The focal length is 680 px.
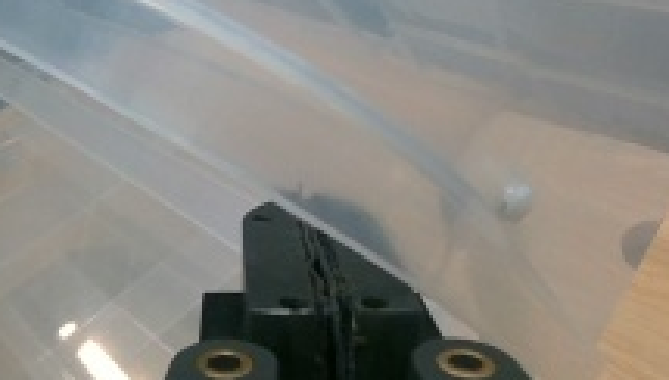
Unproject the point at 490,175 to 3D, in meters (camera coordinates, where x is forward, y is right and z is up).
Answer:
(0.116, 0.025, 0.002)

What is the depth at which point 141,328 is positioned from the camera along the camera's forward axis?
35.1 centimetres

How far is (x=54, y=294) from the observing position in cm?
37.5

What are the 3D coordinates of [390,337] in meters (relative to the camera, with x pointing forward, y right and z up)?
(0.083, 0.006, -0.018)

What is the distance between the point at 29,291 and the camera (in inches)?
14.93

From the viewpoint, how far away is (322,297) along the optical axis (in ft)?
0.29

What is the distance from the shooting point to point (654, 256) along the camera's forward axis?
0.39 m

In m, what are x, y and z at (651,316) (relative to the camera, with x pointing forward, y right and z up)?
(0.359, 0.157, -0.063)

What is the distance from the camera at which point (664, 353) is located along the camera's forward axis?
341 millimetres

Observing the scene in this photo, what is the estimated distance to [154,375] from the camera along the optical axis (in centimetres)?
32.8

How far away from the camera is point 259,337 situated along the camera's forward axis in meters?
0.08

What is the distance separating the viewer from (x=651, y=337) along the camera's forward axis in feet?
1.14
